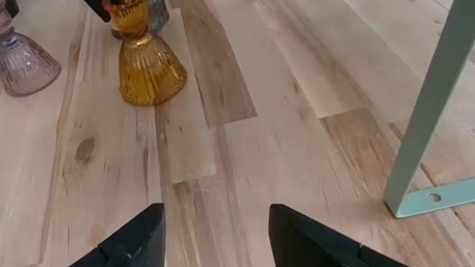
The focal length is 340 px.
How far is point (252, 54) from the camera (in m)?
0.344
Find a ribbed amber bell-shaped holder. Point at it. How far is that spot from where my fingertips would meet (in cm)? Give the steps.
Where the fingertips would meet: at (225, 218), depth ≈ 10.9 cm
Ribbed amber bell-shaped holder: at (154, 74), depth ≈ 30.9 cm
Ahead = object depth − fingertip depth = 30.9 − 10.9 = 20.0 cm
Right of the fingertips ≈ -4.6 cm
Down from the fingertips ≈ -9.7 cm
Total distance = √(ahead² + right² + down²) = √(20.0² + (-4.6)² + (-9.7)²) = 22.7 cm
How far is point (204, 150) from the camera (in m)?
0.274
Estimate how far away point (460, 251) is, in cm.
18.7
